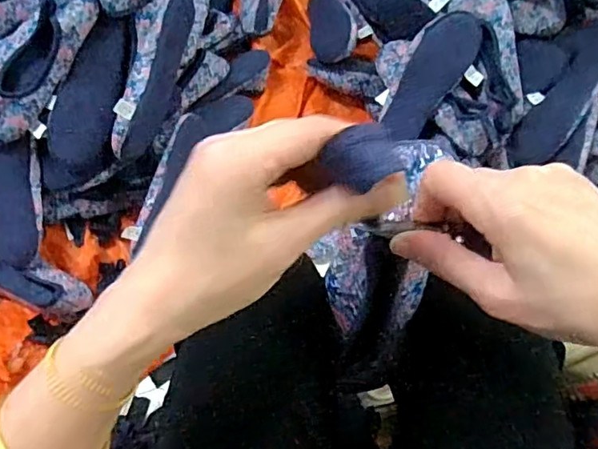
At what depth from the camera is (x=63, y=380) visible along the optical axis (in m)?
0.240

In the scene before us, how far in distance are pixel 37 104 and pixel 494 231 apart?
0.711 m

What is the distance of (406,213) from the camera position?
30.4 centimetres

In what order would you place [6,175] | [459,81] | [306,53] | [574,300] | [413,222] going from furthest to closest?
[306,53]
[459,81]
[6,175]
[413,222]
[574,300]

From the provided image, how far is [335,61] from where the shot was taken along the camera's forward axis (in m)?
0.976

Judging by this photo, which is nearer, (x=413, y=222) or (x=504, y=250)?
(x=504, y=250)

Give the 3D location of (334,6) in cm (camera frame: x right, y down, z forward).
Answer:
(6.2, -38.6, 95.2)

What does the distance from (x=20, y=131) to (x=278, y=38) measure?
0.548m

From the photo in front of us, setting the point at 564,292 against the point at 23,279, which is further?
the point at 23,279

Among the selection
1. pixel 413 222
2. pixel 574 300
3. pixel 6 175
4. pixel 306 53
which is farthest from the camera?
pixel 306 53

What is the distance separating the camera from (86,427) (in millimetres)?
259

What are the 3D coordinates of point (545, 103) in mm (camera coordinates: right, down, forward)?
(415, -204, 925)

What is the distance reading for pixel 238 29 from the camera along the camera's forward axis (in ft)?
3.432

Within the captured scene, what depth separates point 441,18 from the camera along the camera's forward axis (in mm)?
934

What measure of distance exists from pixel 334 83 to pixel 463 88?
0.745 ft

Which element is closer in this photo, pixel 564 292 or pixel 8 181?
pixel 564 292

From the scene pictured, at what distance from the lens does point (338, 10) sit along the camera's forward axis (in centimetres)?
94.6

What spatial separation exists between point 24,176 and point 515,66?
799 mm

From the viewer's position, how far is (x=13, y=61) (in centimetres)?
72.7

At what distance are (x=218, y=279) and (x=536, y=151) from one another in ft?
2.658

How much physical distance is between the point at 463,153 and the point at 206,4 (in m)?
0.526

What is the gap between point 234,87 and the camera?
39.98 inches

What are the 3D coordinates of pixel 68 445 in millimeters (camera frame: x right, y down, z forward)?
(-109, 104, 257)
